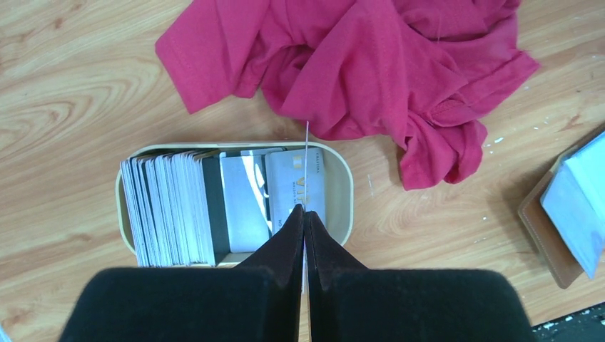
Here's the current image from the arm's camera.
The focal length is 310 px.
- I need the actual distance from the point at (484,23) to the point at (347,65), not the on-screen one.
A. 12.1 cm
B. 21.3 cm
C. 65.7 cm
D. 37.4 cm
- A
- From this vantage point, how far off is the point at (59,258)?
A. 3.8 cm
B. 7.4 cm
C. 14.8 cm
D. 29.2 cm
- D
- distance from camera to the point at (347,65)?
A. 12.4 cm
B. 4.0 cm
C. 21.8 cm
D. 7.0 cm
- C
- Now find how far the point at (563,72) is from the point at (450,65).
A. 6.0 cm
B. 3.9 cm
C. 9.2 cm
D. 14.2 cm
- D
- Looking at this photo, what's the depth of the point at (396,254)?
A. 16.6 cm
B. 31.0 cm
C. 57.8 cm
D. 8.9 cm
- B
